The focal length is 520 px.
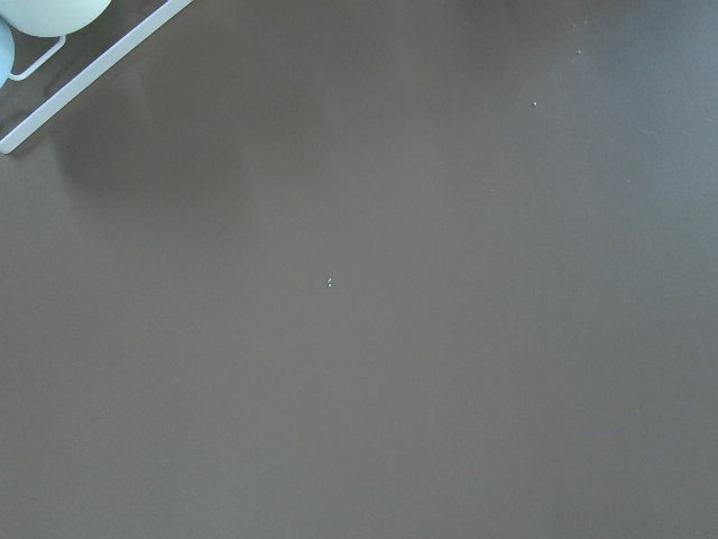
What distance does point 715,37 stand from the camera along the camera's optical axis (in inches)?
14.36

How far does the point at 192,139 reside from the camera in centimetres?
35.5

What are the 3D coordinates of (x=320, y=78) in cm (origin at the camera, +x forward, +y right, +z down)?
(35.9, -2.7, -13.4)

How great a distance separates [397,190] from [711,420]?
26.4 centimetres

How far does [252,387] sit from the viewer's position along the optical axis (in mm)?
348

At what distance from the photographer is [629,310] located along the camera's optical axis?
35.4 centimetres

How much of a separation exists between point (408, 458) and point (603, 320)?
0.527ft

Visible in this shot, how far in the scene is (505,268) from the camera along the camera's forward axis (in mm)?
354

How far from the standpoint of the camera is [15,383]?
1.133 feet

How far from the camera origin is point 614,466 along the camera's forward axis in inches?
13.73

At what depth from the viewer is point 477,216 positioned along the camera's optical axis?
14.01 inches

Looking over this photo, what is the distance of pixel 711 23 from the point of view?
36.5cm

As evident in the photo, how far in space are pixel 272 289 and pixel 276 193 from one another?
0.213 feet

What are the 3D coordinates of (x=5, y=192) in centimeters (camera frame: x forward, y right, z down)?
(35.2, -24.0, -5.4)

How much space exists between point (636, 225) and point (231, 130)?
0.28 metres

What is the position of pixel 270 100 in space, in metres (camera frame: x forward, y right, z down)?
(0.357, -0.061, -0.118)

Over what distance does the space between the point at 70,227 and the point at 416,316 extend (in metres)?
0.24

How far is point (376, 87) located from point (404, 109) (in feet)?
0.08
